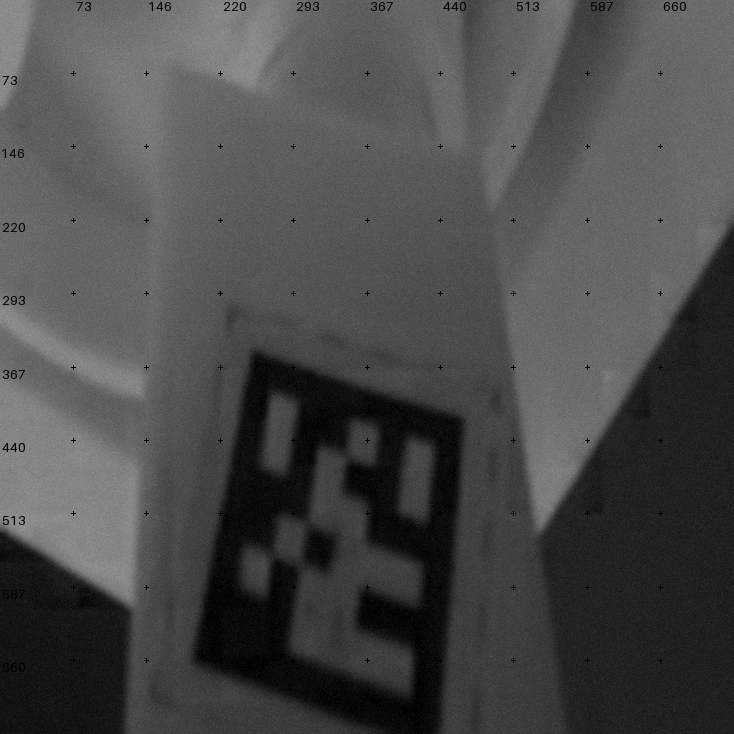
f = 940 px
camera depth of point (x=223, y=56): 137mm.
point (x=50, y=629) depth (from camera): 205mm.
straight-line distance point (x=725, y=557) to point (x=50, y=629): 142mm.
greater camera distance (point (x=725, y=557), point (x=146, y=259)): Point (x=725, y=557).
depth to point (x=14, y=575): 198mm.
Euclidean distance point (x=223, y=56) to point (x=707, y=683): 133mm.
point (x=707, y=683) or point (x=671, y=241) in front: Point (x=671, y=241).
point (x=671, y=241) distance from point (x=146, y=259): 76mm.
